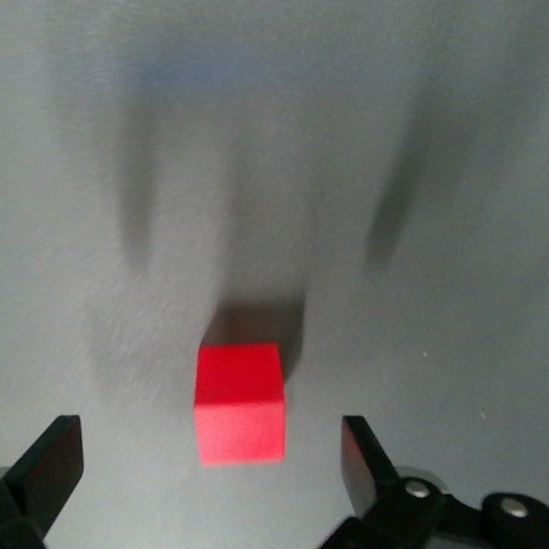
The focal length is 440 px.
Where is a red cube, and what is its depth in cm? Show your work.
Location: (240, 404)
Edge pixels: (235, 344), (244, 463)
Apparent size = √((244 - 235)² + (463 - 344)²) = 119 px
Real size ≈ 4.8 cm
Distance from the camera = focal length · real size / apparent size = 440 · 4.8 / 119 = 17.7 cm
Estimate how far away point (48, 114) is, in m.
0.143
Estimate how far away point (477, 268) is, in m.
0.175
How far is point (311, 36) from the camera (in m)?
0.133
